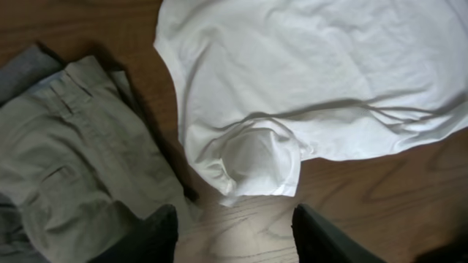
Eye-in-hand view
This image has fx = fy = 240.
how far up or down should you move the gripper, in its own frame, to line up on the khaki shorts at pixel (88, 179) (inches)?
Shift 4.6 inches down.
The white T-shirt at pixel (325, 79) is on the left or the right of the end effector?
The answer is right.
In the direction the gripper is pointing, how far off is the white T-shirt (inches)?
Approximately 13.2 inches.
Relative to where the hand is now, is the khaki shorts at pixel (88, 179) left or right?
Left, judging by the image.
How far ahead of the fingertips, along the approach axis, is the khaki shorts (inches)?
Close to 6.9 inches.
